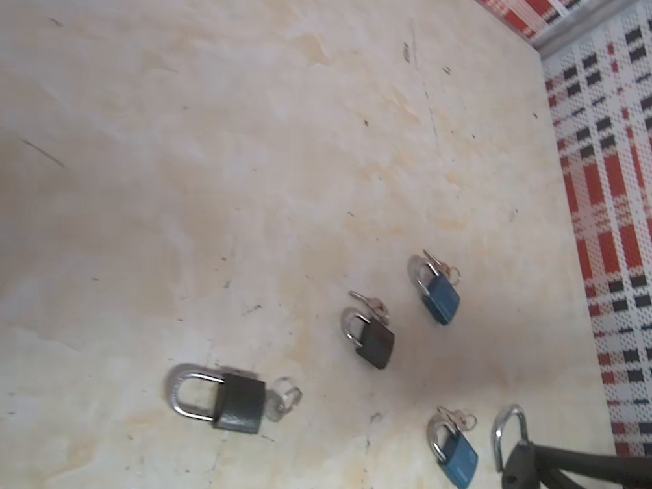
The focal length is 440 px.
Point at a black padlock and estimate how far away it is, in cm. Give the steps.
Pixel: (243, 392)
Opposite edges: (170, 389), (264, 408)
Span in the image = √((264 - 170)² + (408 - 389)²) = 96 px
Actual span ≈ 5.7 cm
Depth = focal length · actual span / span in the image = 440 · 5.7 / 96 = 26.1 cm
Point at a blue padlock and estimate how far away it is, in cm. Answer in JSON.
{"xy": [455, 454], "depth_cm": 39.8}
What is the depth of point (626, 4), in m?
0.709
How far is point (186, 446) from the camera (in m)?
0.259
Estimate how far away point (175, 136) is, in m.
0.289
